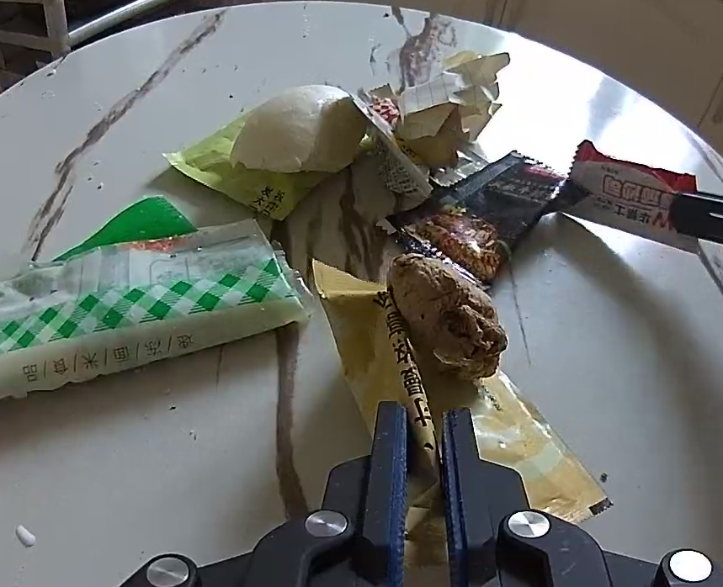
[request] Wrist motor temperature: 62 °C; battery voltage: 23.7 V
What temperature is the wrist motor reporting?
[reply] The wrist motor is reporting 62 °C.
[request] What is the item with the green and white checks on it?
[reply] A plastic food package
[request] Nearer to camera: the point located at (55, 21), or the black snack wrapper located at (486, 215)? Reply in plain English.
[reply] Out of the point located at (55, 21) and the black snack wrapper located at (486, 215), closest to the camera is the black snack wrapper.
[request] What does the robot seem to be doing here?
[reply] Picking up wrappers from a table
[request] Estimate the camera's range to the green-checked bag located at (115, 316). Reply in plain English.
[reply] The green-checked bag located at (115, 316) lies at roughly 15.4 centimeters from the camera.
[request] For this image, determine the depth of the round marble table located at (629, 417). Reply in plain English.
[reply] From the lens, the round marble table located at (629, 417) is about 17.1 centimeters away.
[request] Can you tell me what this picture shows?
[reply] A robot gripper reaches over a white marble-patterned table scattered with food wrappers, crumpled paper and a few lumpy items.
